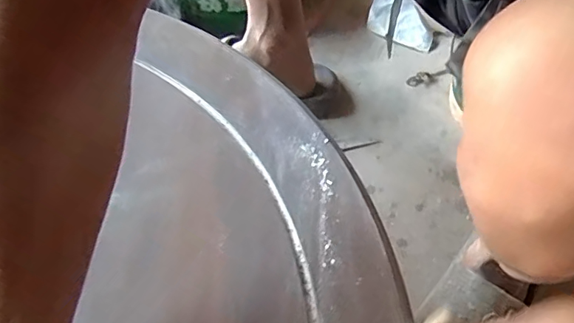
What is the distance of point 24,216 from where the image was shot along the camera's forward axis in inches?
10.04

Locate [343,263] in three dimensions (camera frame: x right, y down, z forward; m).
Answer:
(0.041, 0.074, 0.366)

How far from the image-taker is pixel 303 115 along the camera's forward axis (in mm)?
441

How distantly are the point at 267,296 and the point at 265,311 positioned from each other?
10 mm

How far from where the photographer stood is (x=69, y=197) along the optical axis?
0.271 metres

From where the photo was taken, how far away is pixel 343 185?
0.401m

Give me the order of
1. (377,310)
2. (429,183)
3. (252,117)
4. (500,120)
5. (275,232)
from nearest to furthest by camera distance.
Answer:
(500,120)
(377,310)
(275,232)
(252,117)
(429,183)

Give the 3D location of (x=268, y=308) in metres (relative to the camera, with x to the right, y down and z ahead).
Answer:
(-0.012, 0.100, 0.353)

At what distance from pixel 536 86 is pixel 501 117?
0.016m

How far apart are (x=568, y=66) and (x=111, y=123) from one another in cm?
22.8

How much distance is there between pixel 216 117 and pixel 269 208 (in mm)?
97

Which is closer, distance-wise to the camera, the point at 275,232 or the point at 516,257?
the point at 516,257

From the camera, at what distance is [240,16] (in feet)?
2.628

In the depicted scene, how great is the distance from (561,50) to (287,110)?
0.959ft

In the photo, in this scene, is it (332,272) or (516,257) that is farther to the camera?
(332,272)

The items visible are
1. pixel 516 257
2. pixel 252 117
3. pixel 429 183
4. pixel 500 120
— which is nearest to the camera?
pixel 500 120

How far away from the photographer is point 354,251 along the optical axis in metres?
0.371

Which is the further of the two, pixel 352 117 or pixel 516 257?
pixel 352 117

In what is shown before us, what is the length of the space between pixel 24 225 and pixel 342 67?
0.585 metres

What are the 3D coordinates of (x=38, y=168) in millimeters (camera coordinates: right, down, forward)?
(-114, 3, 253)

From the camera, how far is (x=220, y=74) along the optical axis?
0.475 m

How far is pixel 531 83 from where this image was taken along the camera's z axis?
174mm

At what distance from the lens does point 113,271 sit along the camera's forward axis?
0.372m
